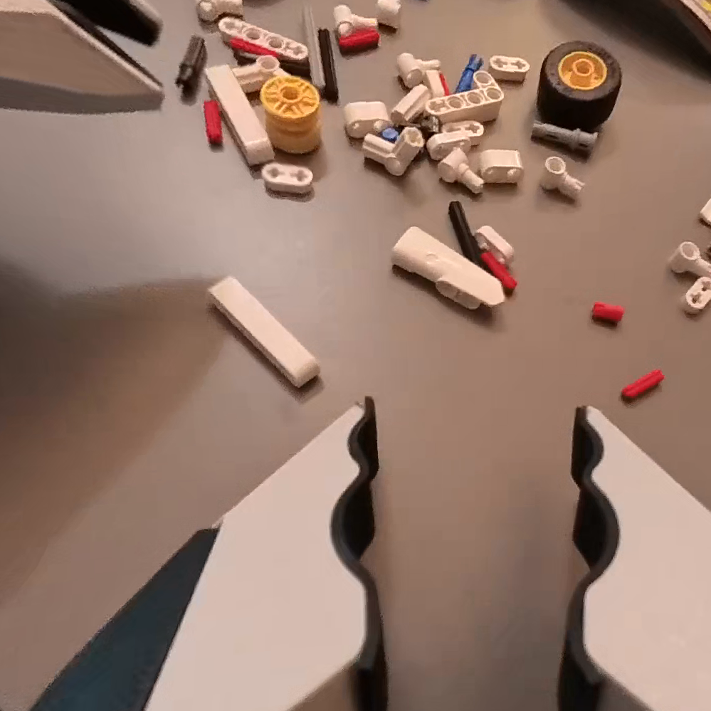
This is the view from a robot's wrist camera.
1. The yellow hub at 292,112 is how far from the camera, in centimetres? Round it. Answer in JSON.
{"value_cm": 21}
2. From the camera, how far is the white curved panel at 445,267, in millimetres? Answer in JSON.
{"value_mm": 186}
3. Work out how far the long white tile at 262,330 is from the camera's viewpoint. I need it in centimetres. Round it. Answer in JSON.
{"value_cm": 17}
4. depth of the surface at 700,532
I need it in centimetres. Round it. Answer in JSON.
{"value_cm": 8}
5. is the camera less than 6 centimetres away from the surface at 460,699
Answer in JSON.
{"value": false}
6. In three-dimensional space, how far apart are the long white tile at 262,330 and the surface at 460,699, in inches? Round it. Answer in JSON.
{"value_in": 4}
